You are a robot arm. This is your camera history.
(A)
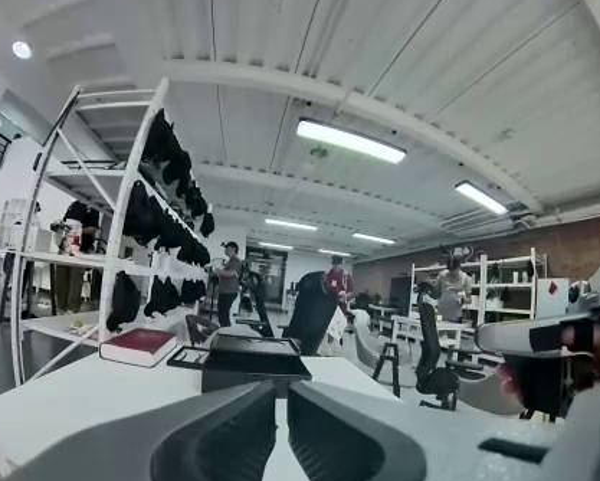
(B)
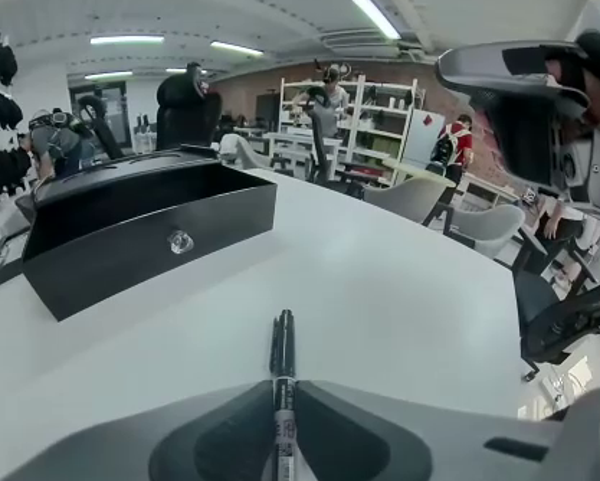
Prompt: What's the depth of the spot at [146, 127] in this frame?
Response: approx. 14ft

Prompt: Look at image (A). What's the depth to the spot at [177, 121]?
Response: approx. 8ft

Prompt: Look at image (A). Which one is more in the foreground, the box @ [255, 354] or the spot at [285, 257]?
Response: the box @ [255, 354]

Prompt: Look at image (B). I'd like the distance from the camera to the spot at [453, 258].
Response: approx. 1ft

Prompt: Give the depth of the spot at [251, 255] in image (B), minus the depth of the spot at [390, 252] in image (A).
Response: -17ft

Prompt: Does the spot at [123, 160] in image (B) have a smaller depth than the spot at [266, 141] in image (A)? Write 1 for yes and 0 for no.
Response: 1

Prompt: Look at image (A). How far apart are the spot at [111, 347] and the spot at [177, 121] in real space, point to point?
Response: approx. 9ft

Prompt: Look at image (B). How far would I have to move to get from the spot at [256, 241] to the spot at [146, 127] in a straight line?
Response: approx. 20ft

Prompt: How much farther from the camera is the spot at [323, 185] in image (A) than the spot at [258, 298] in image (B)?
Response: 12ft

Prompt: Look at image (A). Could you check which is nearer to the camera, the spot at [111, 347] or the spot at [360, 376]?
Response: the spot at [111, 347]

